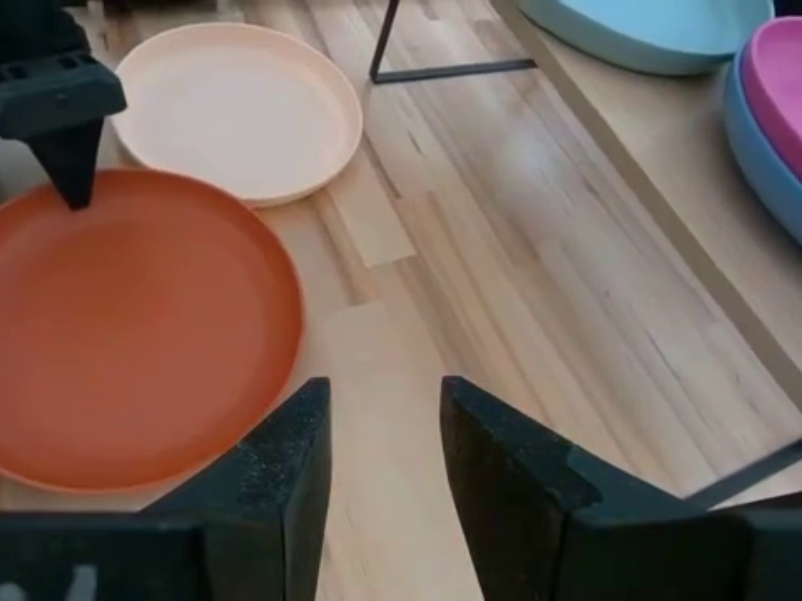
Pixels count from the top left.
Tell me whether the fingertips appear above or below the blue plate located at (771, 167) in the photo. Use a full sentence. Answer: In the photo, the fingertips are below the blue plate located at (771, 167).
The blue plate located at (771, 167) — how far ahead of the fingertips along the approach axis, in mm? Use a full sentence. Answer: In the pointing direction, the distance still to close between the jaws and the blue plate located at (771, 167) is 138 millimeters.
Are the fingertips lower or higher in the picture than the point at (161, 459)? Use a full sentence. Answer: In the picture, the fingertips appear higher than the point at (161, 459).
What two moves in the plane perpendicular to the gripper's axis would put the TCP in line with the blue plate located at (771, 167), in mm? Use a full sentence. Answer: In gripper coordinates, pointing the fingers straight at the blue plate located at (771, 167) calls for a shift of 170 millimeters to the right and 30 millimeters up.
